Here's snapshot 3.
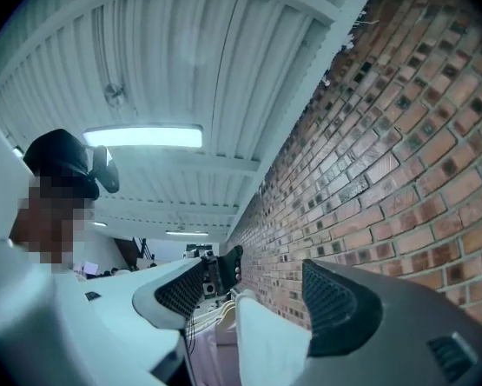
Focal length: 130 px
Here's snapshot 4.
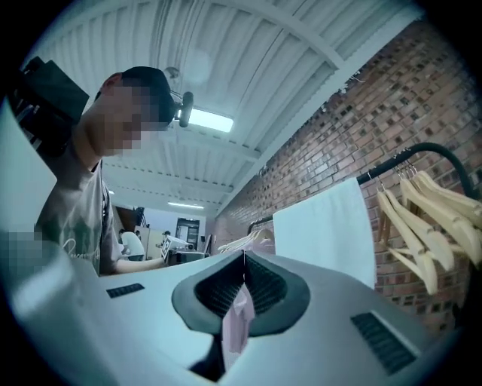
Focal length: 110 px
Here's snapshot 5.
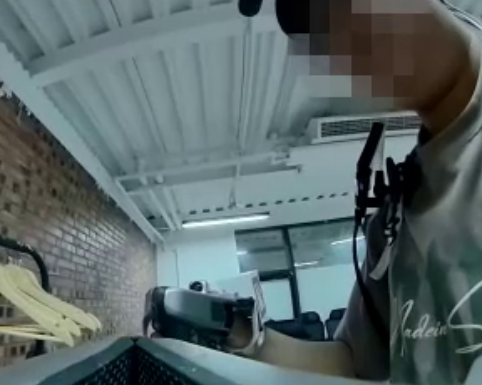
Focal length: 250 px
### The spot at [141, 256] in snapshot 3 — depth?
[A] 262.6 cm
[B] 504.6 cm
B

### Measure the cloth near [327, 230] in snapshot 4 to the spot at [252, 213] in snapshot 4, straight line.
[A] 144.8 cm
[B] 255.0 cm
A

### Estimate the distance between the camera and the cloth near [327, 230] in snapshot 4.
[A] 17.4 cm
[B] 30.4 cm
B

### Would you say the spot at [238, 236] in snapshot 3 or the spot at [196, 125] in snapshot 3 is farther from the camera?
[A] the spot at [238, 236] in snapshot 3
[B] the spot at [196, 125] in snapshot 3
A

